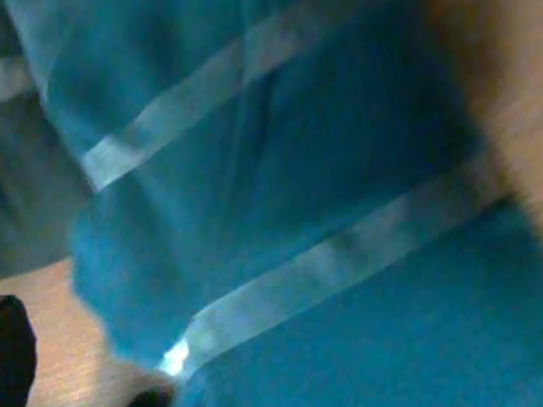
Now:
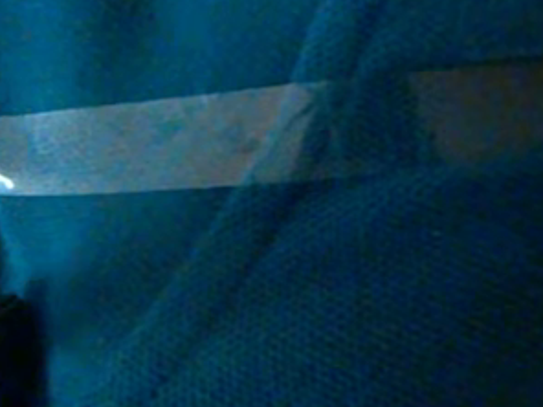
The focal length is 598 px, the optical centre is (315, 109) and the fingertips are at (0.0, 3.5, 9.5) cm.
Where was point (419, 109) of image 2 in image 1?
[300, 20]
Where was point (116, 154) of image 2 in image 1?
[183, 110]
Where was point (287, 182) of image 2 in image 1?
[264, 75]
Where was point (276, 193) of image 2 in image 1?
[261, 83]
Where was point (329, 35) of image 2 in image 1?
[251, 4]
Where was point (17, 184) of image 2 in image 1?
[145, 152]
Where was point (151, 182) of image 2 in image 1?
[204, 112]
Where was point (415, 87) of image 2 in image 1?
[295, 11]
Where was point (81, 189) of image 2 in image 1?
[175, 134]
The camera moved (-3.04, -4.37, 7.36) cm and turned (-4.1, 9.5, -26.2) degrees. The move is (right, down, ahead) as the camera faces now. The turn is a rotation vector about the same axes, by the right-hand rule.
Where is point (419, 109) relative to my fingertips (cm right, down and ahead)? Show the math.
Match in image 1: (300, 20)
Lens distortion: small
Without the rotation = (300, 20) rotated by (4.1, -9.5, 26.2) degrees = (254, -44)
Parallax in x = 254 − 419 = -165 px
Pixels from centre = 254 − 315 = -61 px
Depth = (focal length × move right − pixels from centre × move ahead) / parallax = (598 × (-3.04) − (-61) × 7.36) / (-165) = (-1817.92 − (-448.96)) / (-165) = -1368.96 / (-165) = 8.3 cm
Right of the camera = (x − centre x) × depth / focal length = (419 − 315) × 8.3 / 598 = 1.4 cm
Down from the camera = (y − centre y) × depth / focal length = (109 − 109) × 8.3 / 598 = 0.0 cm
From the fingertips = (right, down, depth) − fingertips = (1.4, 0.0, 8.3) − (0.0, 3.5, 9.5) = (1.4, -3.5, -1.2) cm
Between the fingers? no
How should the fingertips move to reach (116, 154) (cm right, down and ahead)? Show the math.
Match in image 1: (183, 110)
Lens distortion: small
Without the rotation = (183, 110) rotated by (4.1, -9.5, 26.2) degrees = (101, -18)
Parallax in y = -18 − 154 = -172 px
Pixels from centre = -18 − 109 = -127 px
Depth = (focal length × move down − pixels from centre × move ahead) / parallax = (598 × (-4.37) − (-127) × 7.36) / (-172) = (-2613.26 − (-934.72)) / (-172) = -1678.54 / (-172) = 9.8 cm
Right of the camera = (x − centre x) × depth / focal length = (116 − 315) × 9.8 / 598 = -3.3 cm
Down from the camera = (y − centre y) × depth / focal length = (154 − 109) × 9.8 / 598 = 0.7 cm
From the fingertips = (right, down, depth) − fingertips = (-3.3, 0.7, 9.8) − (0.0, 3.5, 9.5) = (-3.3, -2.8, 0.3) cm
Between the fingers? no
